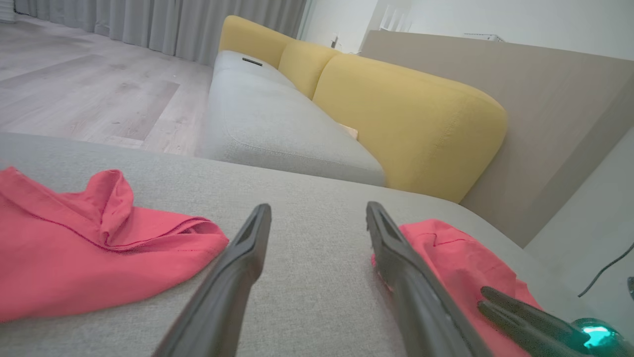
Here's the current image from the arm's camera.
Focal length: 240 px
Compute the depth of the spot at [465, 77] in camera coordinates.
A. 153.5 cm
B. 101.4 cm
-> B
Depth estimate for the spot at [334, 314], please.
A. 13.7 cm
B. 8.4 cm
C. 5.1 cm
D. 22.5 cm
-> D
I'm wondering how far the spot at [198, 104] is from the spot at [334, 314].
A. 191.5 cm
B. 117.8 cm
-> A
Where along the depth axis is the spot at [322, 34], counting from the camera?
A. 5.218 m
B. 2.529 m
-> B
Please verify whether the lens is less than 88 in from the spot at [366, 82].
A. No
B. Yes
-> B
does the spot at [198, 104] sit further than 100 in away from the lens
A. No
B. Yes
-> A
